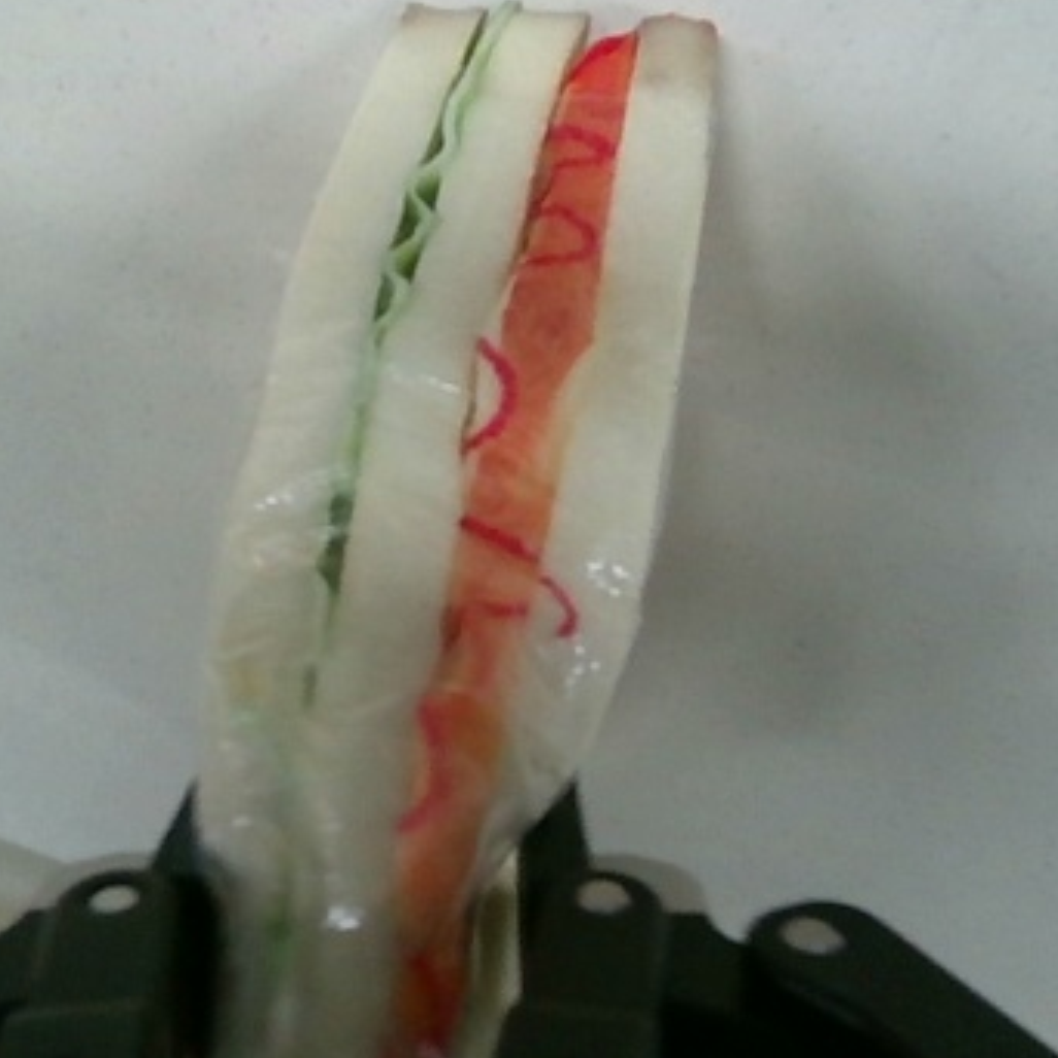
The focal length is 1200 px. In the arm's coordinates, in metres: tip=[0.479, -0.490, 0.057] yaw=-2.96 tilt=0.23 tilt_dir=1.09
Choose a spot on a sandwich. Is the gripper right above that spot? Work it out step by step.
Sandwich: pixel (462, 555)
Spot straight below the gripper: (395, 799)
Gap right in the picture ≈ 0.013 m
Gap up in the picture ≈ 0.046 m
Picture right, in the arm's axes = (cos(yaw), sin(yaw)) = (cos(-2.96), sin(-2.96)) = (-0.984, -0.181)
Picture up, in the arm's axes = (-sin(yaw), cos(yaw)) = (0.181, -0.984)
Move = gap right × picture right + gap up × picture up = 0.013 × (-0.984, -0.181) + 0.046 × (0.181, -0.984) = (-0.004, -0.048) m
Goal = tip + move = (0.479, -0.490) + (-0.004, -0.048) = (0.475, -0.538) m
Length of the move = √((-0.004)² + (-0.048)²) = 0.048 m
Lined up (within 0.02 m)? 0.048 ≥ 0.02, so no
